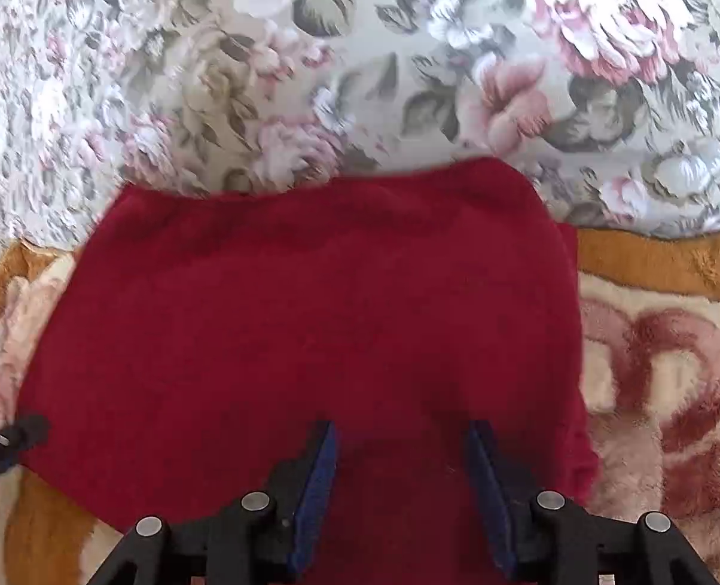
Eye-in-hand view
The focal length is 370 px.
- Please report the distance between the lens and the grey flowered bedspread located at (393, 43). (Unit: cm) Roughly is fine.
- The distance from the camera to the grey flowered bedspread located at (393, 43) is 20 cm.
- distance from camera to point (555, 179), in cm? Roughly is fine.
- The z-distance from the camera to point (555, 179) is 21 cm.
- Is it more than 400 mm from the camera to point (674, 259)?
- Nope
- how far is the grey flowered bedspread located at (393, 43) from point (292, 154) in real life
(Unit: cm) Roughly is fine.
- The straight-line distance between point (292, 154) and the grey flowered bedspread located at (393, 43) is 11 cm.
